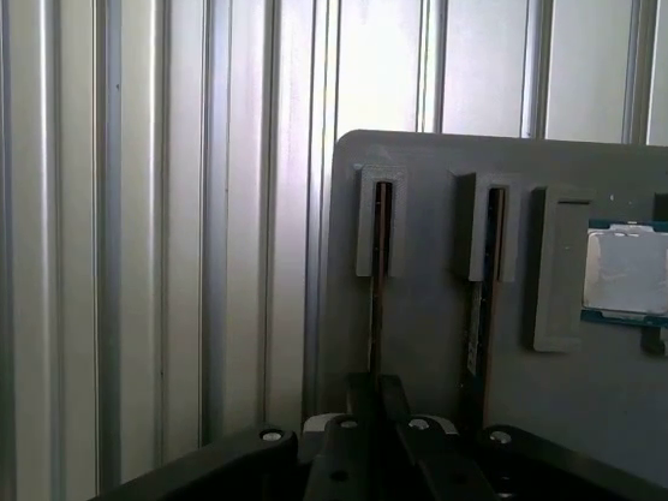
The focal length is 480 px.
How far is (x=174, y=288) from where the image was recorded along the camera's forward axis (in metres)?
0.178

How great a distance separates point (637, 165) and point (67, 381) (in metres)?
0.226

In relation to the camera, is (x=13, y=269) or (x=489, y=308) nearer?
(x=489, y=308)

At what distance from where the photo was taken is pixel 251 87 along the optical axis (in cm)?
17.2

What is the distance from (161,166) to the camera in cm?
17.4

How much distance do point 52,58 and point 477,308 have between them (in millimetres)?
175

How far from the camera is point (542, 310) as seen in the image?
0.164 m

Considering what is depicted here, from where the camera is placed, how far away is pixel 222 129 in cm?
17.3

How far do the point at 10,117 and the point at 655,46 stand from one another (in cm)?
23.9

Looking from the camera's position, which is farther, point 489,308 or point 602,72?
point 602,72

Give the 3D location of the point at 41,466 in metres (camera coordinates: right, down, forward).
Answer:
(-0.113, 0.083, 0.184)

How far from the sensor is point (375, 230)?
0.169 metres

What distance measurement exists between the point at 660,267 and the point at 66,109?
21.8cm

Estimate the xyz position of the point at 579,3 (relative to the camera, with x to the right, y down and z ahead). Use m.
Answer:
(0.090, -0.091, 0.170)

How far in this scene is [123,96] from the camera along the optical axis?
172 millimetres

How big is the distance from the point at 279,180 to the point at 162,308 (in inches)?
2.55

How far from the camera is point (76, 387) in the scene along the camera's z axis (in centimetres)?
18.1

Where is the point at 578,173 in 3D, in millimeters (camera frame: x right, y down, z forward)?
(88, -28, 168)

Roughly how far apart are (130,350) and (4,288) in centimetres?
5.2

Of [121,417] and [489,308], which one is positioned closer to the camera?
[489,308]

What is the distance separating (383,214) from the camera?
6.44 inches
